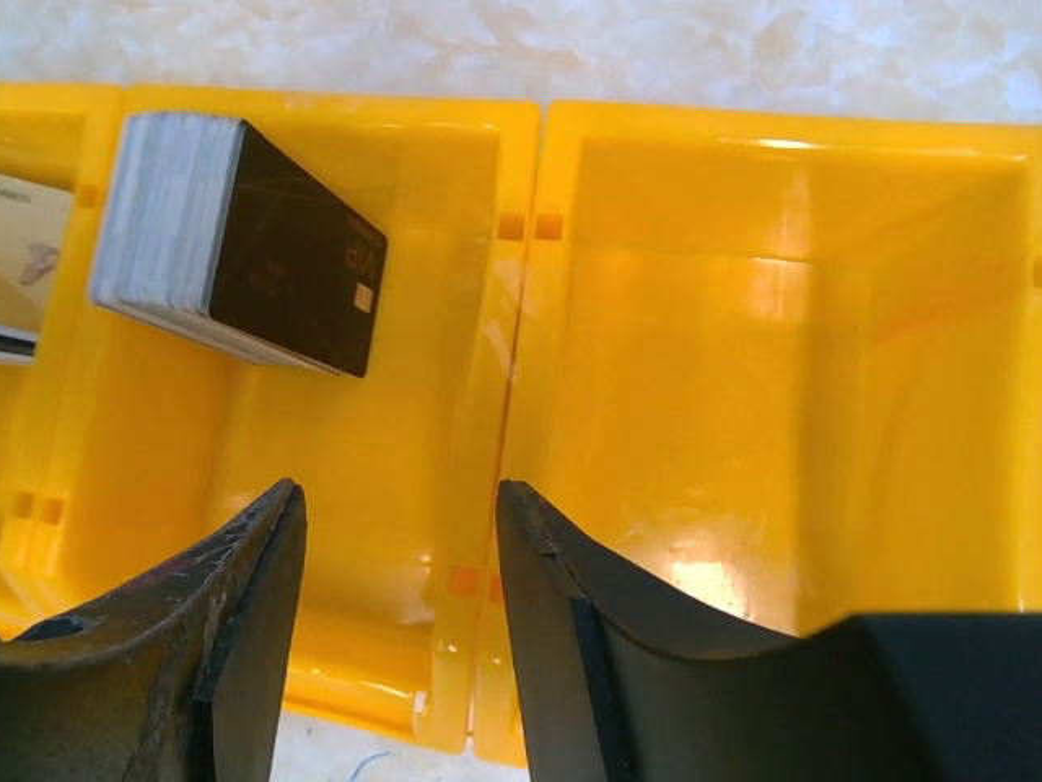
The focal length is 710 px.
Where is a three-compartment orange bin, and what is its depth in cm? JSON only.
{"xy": [774, 359], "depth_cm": 23.3}
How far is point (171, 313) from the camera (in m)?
0.186
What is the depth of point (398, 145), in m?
0.191
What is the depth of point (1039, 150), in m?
0.157
